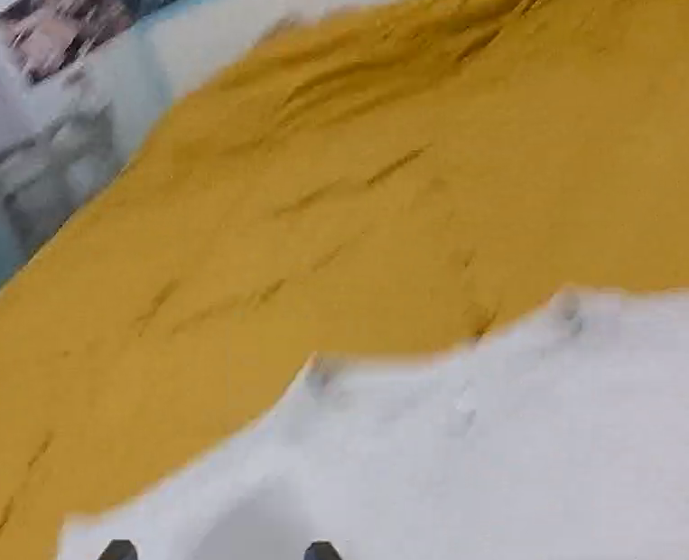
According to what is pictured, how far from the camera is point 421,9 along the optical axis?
1.525 metres

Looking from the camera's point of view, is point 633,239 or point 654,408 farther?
point 633,239

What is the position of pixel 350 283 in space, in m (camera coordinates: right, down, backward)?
(0.006, 0.003, -0.605)

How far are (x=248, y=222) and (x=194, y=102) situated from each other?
83.0 cm

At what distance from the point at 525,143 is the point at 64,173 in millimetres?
1598

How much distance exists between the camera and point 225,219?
101.7 centimetres

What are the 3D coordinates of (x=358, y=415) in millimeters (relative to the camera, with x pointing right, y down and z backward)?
(9, 79, -394)

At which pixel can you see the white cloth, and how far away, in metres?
(637, 464), 0.281 metres

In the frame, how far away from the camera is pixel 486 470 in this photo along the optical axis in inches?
12.43

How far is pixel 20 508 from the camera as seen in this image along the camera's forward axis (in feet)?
1.408

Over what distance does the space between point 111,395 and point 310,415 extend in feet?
0.781

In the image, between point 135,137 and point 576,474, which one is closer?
point 576,474

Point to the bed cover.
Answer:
(321, 193)

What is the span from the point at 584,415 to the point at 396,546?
117mm

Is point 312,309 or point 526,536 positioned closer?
point 526,536

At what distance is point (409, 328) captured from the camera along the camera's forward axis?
48.1 cm

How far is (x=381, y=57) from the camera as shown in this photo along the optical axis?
59.07 inches

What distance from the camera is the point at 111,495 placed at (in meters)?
0.413

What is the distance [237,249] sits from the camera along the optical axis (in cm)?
86.3
